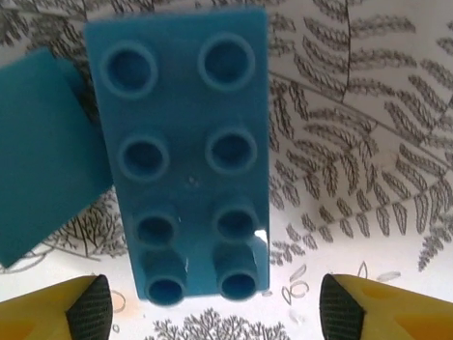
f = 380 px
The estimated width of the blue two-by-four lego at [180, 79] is 1.2 in.
